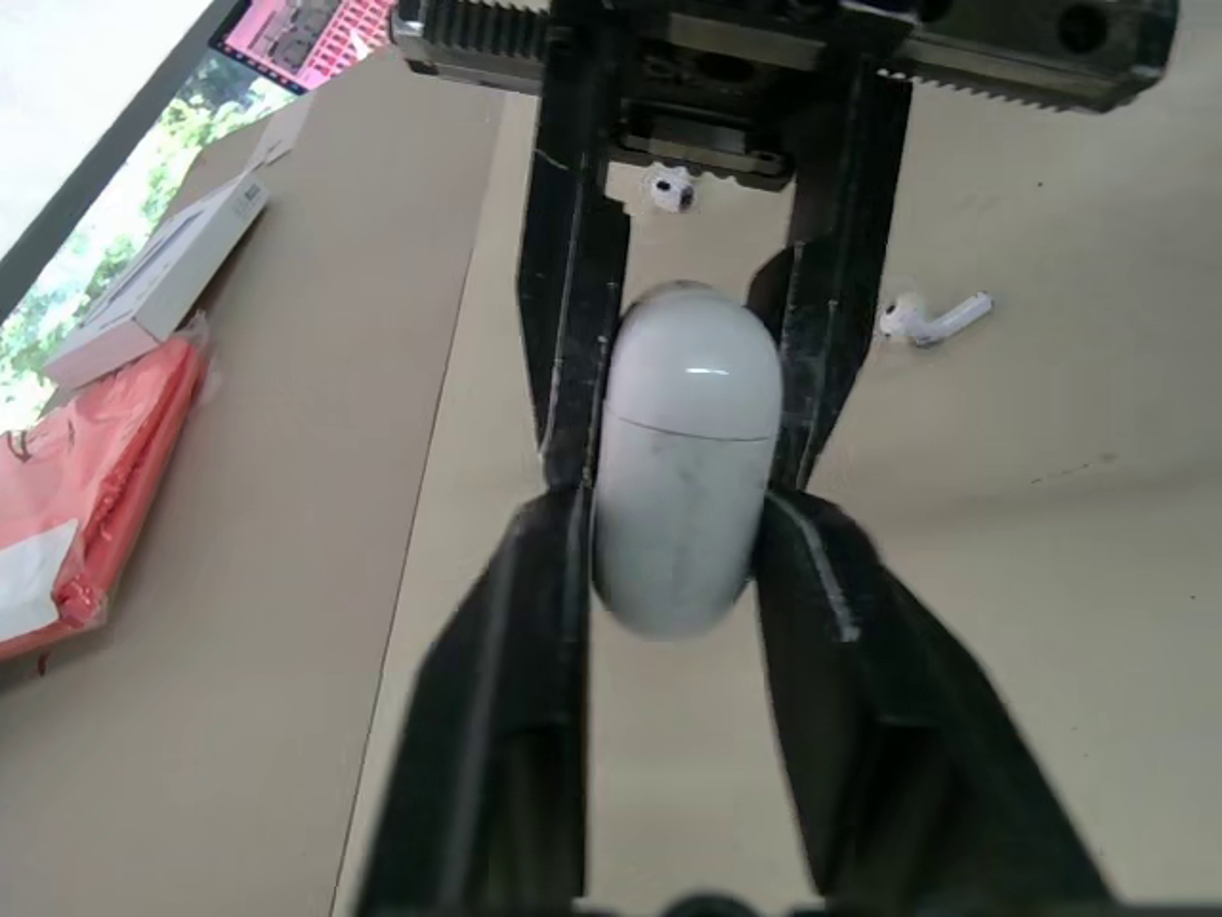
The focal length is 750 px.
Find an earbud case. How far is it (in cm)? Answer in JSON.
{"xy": [684, 440], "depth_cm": 8.2}
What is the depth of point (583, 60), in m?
0.105
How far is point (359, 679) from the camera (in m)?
0.247
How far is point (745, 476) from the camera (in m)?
0.085
